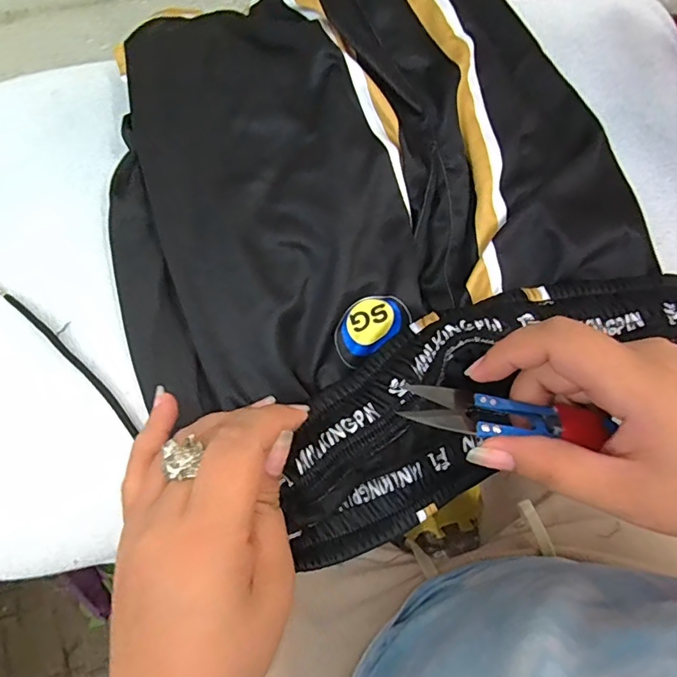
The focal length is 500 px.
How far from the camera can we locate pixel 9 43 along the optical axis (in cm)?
50.4

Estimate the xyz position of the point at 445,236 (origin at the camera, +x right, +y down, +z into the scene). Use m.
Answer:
(0.064, -0.060, 0.293)

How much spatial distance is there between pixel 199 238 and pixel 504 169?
0.618 ft

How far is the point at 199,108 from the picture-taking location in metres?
0.32

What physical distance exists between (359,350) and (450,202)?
10.3 centimetres

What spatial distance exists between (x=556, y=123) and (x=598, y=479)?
244 millimetres

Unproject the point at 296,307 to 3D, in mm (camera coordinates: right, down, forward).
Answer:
(-23, -18, 289)

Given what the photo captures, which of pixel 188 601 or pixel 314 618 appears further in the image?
pixel 314 618

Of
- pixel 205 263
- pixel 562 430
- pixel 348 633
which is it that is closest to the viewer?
pixel 562 430

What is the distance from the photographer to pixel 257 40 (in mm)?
322

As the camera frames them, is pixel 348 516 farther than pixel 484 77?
No

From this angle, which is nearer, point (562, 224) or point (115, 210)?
point (562, 224)

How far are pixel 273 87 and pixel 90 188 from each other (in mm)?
138

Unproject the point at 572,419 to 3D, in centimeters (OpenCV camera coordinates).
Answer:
(10.6, 3.7, 22.1)

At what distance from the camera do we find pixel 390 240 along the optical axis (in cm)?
28.8

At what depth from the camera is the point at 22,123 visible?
0.36m

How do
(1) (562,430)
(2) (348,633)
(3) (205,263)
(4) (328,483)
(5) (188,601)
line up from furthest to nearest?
(2) (348,633), (3) (205,263), (4) (328,483), (1) (562,430), (5) (188,601)

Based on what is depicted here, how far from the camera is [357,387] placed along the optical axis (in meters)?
0.28

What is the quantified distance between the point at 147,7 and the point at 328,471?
1.639 ft

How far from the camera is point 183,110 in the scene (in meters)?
0.32

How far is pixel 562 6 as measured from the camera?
0.39 metres

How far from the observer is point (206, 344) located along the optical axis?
11.16 inches

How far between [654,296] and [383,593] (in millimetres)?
327
